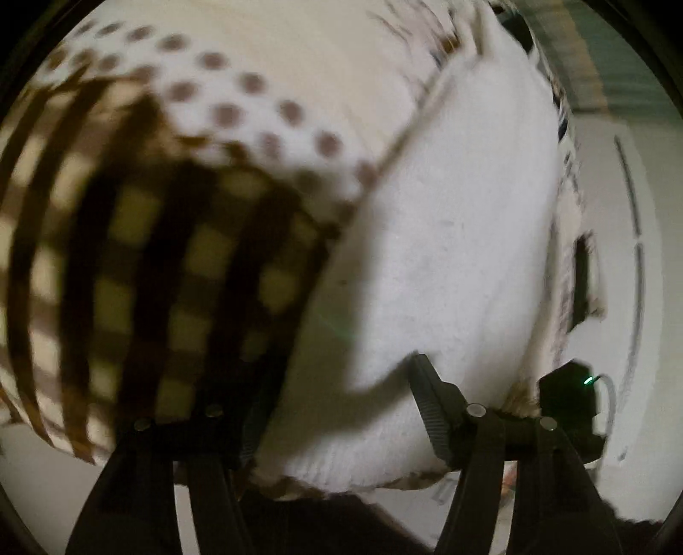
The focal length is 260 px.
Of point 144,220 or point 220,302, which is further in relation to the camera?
point 220,302

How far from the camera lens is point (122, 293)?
0.236ft

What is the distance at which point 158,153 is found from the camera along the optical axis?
73 mm

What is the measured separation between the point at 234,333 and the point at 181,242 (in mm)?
43

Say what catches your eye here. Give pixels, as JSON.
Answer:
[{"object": "small white garment", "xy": [448, 255]}]

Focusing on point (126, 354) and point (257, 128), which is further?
point (257, 128)

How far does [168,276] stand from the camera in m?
0.084

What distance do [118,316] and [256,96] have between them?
0.352 ft

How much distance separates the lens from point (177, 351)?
0.291 ft

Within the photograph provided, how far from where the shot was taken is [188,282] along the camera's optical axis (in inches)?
3.52

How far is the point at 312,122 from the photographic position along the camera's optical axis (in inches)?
4.28

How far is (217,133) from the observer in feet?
0.280

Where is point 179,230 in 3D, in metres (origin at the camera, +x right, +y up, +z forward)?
(-0.063, 0.021, 0.084)

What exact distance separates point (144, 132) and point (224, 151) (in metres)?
0.036

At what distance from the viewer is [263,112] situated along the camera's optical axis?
94mm

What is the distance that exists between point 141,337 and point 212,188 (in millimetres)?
65

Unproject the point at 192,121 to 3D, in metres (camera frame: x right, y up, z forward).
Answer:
(-0.061, 0.066, 0.078)
